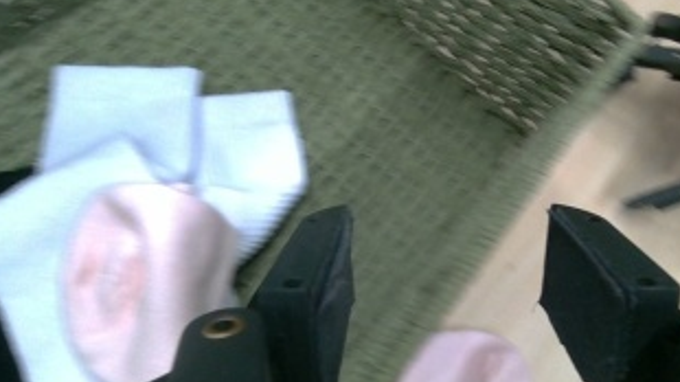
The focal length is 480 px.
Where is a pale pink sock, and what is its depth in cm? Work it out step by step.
Pixel: (150, 264)
Endpoints: (73, 343), (207, 204)
Size in pixels = √((207 - 73)² + (343 - 204)²) = 193 px
Real size ≈ 7.5 cm
Distance = focal length · real size / size in pixels = 480 · 7.5 / 193 = 18.7 cm
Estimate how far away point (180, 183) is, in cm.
23.2
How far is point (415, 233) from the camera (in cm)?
27.6
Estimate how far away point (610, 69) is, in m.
0.20
